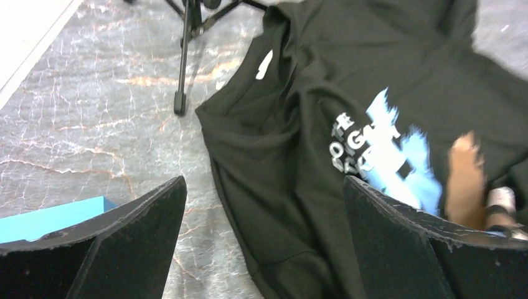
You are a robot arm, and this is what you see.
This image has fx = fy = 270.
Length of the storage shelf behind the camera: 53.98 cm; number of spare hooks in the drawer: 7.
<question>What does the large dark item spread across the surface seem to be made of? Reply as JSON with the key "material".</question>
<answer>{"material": "fabric"}</answer>
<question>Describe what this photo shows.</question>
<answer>A dark piece of cloth, printed with white, light blue and tan, lies rumpled on a pale speckled surface. Two black gripper fingers reach in from the bottom of the view. There is a bright blue object at the left edge and a black leg-like object near the top.</answer>
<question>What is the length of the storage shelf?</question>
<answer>53.98 cm</answer>
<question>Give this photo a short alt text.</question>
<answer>Gripper above a rumpled dark printed cloth</answer>
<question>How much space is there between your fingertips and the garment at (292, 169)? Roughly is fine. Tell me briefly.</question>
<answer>Around 79 millimeters, I'd say.</answer>
